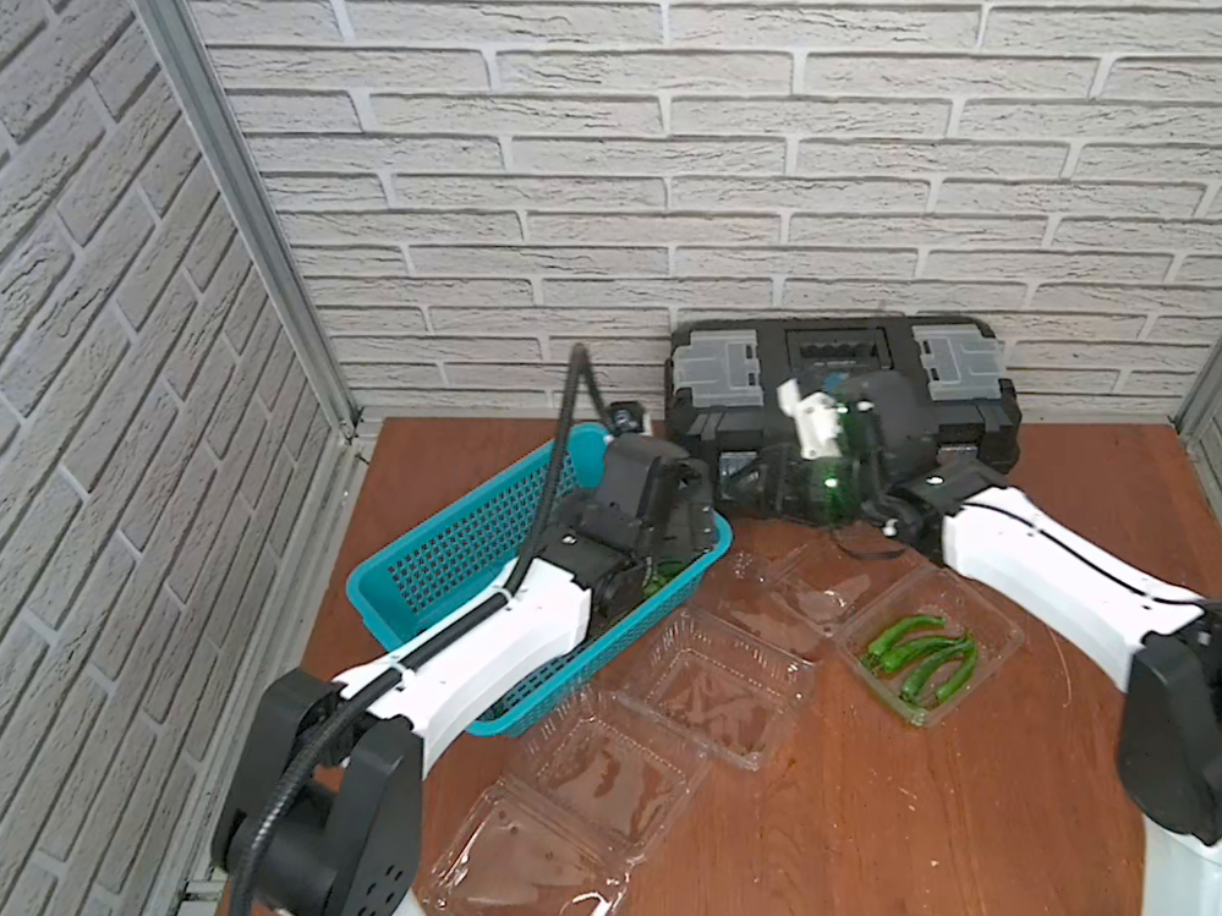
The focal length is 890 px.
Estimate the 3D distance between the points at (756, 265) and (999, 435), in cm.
36.0
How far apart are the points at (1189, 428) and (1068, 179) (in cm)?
45.0
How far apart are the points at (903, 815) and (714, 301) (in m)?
0.651
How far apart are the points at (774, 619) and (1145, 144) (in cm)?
66.5
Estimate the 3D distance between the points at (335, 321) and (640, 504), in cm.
69.6
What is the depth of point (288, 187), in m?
1.009
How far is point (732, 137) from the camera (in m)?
0.963
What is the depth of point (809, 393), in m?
0.831
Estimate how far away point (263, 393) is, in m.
1.064
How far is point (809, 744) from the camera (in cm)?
94.1
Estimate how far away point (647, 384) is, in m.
1.233
